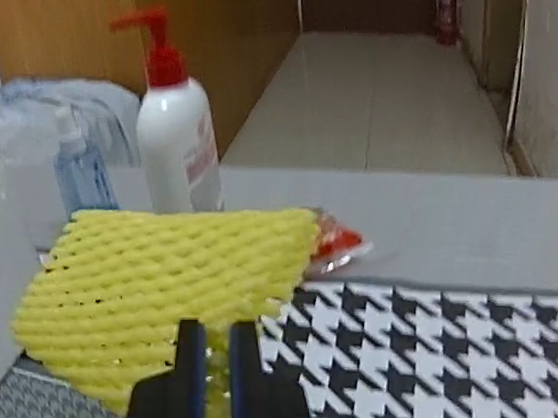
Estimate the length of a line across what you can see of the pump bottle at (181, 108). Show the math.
Actual span ≈ 5.3 cm
Endpoints: (137, 118), (209, 103)
Span in the image = √((209 - 137)² + (118 - 103)²) = 74 px
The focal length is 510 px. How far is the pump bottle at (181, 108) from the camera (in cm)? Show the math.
Depth = focal length · actual span / span in the image = 510 · 5.3 / 74 = 36.5 cm
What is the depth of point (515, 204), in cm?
40.9
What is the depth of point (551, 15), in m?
1.314
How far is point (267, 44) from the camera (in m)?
2.766
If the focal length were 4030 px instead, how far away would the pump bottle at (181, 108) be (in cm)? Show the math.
Depth = focal length · actual span / span in the image = 4030 · 5.3 / 74 = 288.6 cm
